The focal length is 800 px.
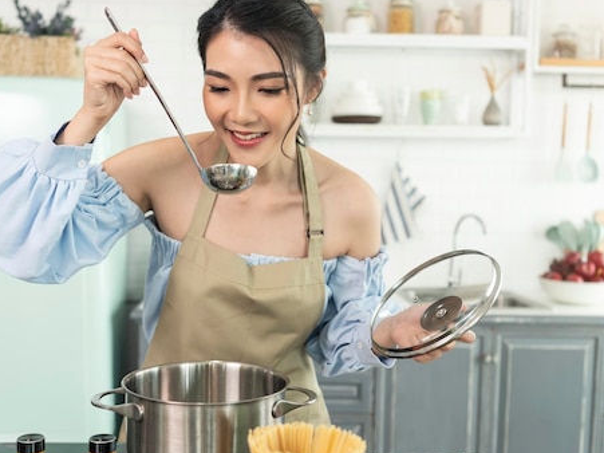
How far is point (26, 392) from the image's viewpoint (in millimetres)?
3494

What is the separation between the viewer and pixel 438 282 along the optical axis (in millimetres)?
1602

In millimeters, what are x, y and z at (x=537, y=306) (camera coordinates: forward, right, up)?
(3845, 1127, -382)

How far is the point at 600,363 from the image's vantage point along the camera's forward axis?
3.66 metres

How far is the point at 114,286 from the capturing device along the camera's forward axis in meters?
3.73

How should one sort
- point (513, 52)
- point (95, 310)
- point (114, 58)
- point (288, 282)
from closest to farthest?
point (114, 58) → point (288, 282) → point (95, 310) → point (513, 52)

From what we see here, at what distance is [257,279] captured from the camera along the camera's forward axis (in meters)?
1.86

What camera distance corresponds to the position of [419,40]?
3975 millimetres

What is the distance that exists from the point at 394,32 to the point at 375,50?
20 cm

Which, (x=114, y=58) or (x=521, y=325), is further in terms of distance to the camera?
(x=521, y=325)

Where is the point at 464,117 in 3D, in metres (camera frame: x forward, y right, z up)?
(4.12, 0.83, 0.56)

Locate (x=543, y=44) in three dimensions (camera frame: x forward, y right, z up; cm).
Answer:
(433, 129, 97)

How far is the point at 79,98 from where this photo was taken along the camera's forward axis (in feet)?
11.2

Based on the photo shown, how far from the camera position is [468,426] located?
144 inches

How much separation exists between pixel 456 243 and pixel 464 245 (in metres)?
0.05

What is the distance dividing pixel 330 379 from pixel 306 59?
2.17 meters

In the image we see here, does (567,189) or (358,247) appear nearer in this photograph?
(358,247)

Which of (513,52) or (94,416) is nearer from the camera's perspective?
(94,416)

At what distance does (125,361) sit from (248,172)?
2.38m

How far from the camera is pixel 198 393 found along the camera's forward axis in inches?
59.3

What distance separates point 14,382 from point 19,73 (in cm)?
139

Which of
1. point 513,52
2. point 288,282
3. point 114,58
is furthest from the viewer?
point 513,52

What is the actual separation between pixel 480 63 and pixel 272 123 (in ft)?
9.43
